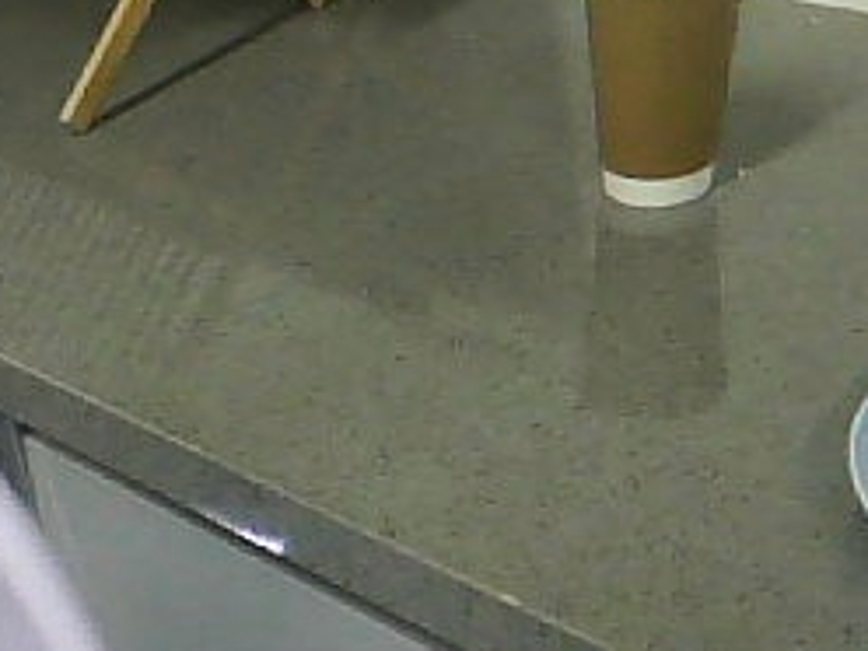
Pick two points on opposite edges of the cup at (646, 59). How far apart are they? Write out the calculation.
Physical size ≈ 6.8 cm
Edges: (593, 59), (729, 59)
Apparent size = 729 - 593 = 136 px
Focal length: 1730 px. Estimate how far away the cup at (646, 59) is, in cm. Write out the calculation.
Depth = focal length * physical size / apparent size = 1730 * 6.8 / 136 = 86.5 cm
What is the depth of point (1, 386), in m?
0.928
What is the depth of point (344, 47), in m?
1.187
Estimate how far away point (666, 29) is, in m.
0.870
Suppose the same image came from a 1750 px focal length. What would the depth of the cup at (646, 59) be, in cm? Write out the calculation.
Depth = focal length * physical size / apparent size = 1750 * 6.8 / 136 = 87.5 cm
